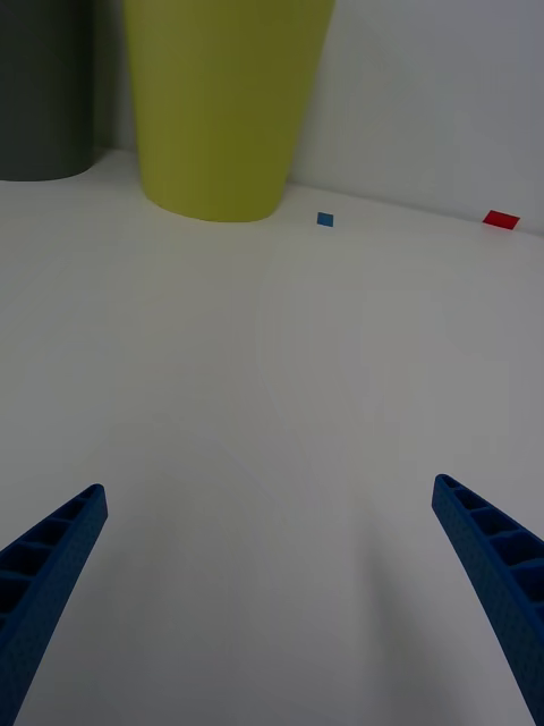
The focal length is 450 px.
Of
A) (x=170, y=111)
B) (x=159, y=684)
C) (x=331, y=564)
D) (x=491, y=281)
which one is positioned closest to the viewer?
(x=159, y=684)

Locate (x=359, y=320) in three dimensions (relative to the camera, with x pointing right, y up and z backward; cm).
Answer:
(7.4, 3.7, -35.9)

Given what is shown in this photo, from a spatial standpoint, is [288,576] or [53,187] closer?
[288,576]

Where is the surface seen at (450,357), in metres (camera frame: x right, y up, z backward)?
(0.140, 0.006, -0.341)

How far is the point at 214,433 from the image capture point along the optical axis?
0.244 meters

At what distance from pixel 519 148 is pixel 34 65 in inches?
21.55

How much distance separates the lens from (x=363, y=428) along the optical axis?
0.267 meters

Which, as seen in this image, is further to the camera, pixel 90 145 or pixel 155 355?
pixel 90 145

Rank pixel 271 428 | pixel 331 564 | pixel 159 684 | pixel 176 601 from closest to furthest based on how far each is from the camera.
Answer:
1. pixel 159 684
2. pixel 176 601
3. pixel 331 564
4. pixel 271 428

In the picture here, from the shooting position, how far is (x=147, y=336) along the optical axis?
0.298 metres

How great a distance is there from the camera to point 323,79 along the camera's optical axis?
520 millimetres

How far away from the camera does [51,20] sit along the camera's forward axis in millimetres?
385

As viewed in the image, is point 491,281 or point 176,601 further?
point 491,281

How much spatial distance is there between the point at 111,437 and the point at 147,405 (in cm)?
2.9

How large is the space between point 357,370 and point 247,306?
0.099 m

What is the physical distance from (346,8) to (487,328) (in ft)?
1.249

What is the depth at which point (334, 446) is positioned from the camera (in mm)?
252

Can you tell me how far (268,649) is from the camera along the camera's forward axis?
0.167 m

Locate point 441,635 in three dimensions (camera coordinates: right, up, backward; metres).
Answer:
(0.072, -0.111, -0.182)

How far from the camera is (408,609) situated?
0.188 metres

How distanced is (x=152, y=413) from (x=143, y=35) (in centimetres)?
32.5

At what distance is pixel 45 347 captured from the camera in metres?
0.273

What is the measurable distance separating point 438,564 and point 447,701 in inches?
2.16
